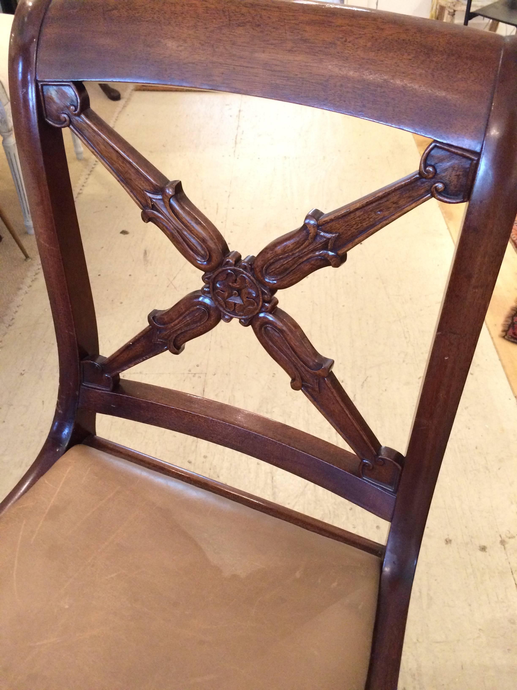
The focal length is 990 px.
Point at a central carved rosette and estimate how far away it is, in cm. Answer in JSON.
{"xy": [238, 290], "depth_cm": 96.7}
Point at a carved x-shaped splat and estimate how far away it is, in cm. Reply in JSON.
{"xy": [258, 272], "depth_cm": 94.4}
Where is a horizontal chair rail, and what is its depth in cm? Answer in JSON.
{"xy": [242, 437], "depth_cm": 106.9}
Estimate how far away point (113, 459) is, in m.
1.156
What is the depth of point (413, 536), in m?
1.008
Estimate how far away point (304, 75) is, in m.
0.847
